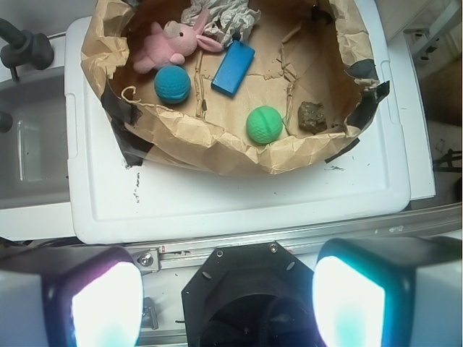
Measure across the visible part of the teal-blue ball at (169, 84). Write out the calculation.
Actual size ≈ 3.7 cm
Opposite edges: (154, 84), (190, 84)
Apparent size = 190 - 154 = 36 px
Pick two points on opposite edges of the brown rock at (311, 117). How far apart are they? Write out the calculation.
Actual size ≈ 2.8 cm
Opposite edges: (298, 117), (325, 117)
Apparent size = 325 - 298 = 27 px
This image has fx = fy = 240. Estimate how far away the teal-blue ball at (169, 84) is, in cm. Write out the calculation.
Depth = focal length · actual size / apparent size = 240 · 3.7 / 36 = 24.7 cm
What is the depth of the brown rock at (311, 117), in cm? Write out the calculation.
Depth = focal length · actual size / apparent size = 240 · 2.8 / 27 = 24.9 cm
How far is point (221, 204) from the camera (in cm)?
26.5
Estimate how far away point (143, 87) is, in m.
0.263
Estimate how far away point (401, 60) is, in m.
0.272
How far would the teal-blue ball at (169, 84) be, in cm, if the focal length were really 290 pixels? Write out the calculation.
Depth = focal length · actual size / apparent size = 290 · 3.7 / 36 = 29.8 cm
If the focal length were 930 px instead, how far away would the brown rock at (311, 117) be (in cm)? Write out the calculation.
Depth = focal length · actual size / apparent size = 930 · 2.8 / 27 = 96.4 cm
